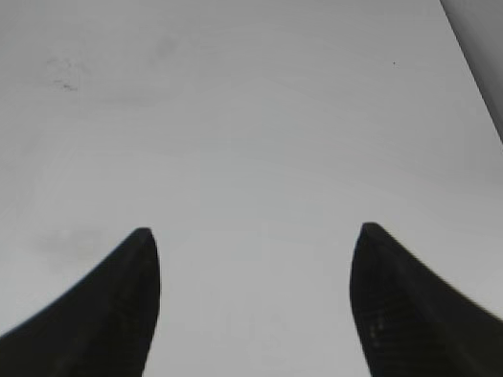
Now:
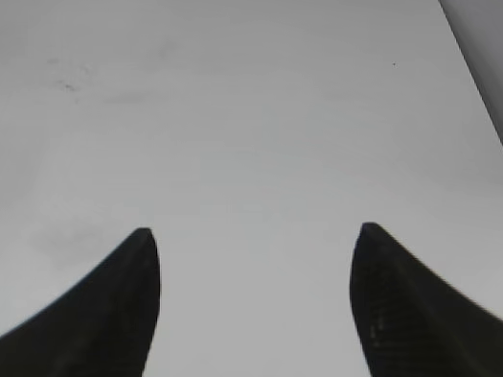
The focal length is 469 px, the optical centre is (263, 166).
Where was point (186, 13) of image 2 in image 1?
[186, 12]
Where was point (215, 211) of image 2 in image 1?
[214, 211]
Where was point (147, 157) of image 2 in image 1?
[146, 157]
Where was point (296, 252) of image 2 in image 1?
[296, 253]
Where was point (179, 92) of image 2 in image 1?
[179, 92]
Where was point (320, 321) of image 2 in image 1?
[320, 322]
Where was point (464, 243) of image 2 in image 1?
[464, 243]
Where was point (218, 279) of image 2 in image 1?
[218, 280]
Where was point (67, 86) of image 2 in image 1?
[67, 86]
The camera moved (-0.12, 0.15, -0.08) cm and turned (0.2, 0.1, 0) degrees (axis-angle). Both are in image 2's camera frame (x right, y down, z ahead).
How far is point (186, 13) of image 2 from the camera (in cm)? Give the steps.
Match in image 1: (186, 12)
Lens distortion: small
With the camera's turn undone = (186, 12) rotated by (-0.2, -0.1, 0) degrees = (185, 14)
Parallax in x = 185 - 186 = -1 px, too small to triangulate
Estimated depth: about 51.6 cm
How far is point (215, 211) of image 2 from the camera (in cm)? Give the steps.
Match in image 1: (214, 211)
Lens distortion: small
With the camera's turn undone = (214, 211) rotated by (-0.2, -0.1, 0) degrees = (213, 213)
Parallax in x = 213 - 215 = -2 px, too small to triangulate
Estimated depth: about 36.8 cm
